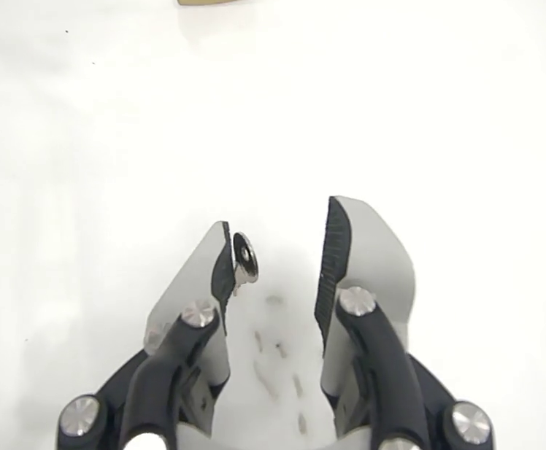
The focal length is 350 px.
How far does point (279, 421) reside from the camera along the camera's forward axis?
133 millimetres

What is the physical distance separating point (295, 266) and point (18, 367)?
0.373 ft

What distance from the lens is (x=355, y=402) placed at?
72 millimetres

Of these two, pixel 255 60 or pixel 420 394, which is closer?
pixel 420 394

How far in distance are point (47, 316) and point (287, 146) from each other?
127 mm

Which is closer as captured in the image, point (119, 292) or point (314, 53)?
point (119, 292)

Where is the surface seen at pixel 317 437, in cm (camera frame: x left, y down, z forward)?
(-1.8, 8.2, 13.4)

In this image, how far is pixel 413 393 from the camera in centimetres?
6.7

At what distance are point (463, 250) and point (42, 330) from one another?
189 mm

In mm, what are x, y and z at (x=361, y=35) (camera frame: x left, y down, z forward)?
(-53, -112, 202)

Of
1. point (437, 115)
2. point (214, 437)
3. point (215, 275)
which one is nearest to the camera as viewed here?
point (215, 275)

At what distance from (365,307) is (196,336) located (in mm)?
39

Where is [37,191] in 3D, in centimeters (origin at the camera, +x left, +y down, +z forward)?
(9.8, -1.5, 14.0)

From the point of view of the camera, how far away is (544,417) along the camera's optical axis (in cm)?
16.0

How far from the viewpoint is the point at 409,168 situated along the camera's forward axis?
181 mm

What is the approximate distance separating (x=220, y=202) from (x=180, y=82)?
6.5 centimetres

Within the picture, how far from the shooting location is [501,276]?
175 millimetres

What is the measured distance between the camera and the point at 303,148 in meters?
0.17

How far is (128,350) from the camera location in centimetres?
12.9

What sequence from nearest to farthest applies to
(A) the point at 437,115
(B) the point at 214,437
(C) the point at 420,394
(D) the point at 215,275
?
(C) the point at 420,394, (D) the point at 215,275, (B) the point at 214,437, (A) the point at 437,115

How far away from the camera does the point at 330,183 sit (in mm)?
169

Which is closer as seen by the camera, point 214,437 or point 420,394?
point 420,394

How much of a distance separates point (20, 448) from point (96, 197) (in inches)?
3.81
